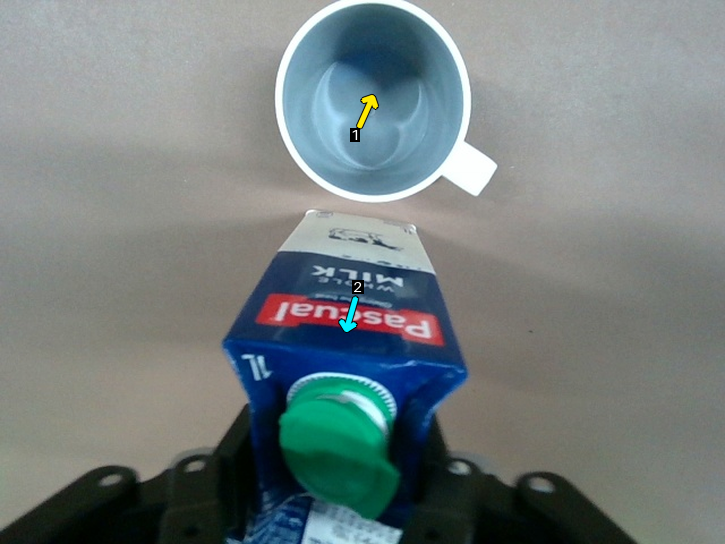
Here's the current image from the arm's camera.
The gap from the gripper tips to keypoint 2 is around 6.1 cm.
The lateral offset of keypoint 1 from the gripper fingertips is 1.4 cm to the right.
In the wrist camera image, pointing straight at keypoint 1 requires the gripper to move up.
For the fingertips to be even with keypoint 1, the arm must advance 11.7 cm.
